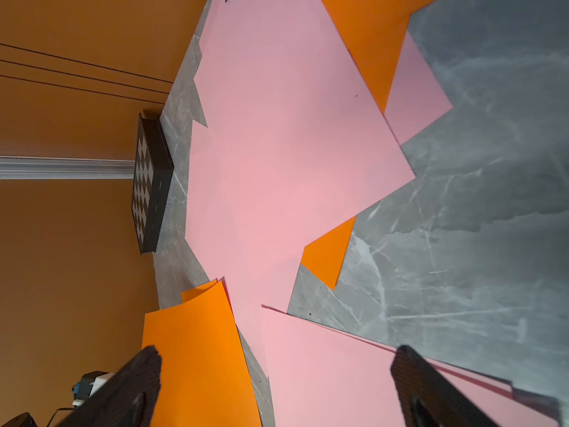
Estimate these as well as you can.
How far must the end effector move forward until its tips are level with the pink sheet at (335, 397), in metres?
0.061 metres
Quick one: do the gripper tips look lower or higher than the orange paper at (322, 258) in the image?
lower
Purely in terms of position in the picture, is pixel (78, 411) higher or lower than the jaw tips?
lower
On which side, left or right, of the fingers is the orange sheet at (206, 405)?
left
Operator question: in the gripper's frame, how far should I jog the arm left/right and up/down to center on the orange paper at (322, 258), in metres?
0.036 metres to the right, 0.033 metres down
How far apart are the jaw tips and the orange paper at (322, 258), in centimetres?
11.8 centimetres
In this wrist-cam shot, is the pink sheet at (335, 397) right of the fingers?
yes
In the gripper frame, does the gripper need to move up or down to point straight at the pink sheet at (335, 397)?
down
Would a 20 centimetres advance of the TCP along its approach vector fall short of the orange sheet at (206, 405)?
no
